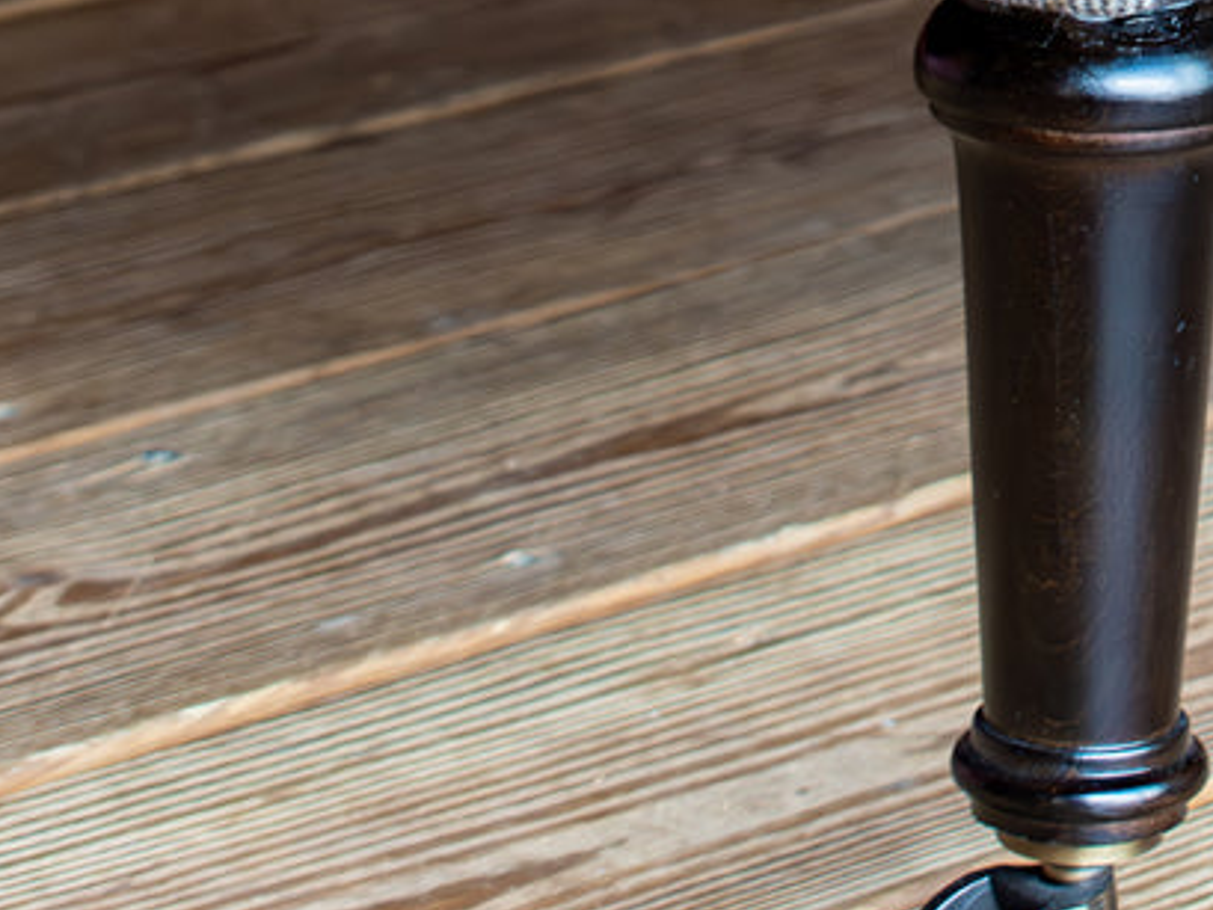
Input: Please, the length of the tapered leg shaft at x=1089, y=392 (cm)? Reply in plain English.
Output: The span of the tapered leg shaft at x=1089, y=392 along its longest direction is 12.1 centimetres.
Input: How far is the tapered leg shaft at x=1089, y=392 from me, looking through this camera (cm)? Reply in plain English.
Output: In this image, the depth of the tapered leg shaft at x=1089, y=392 is roughly 66.7 centimetres.
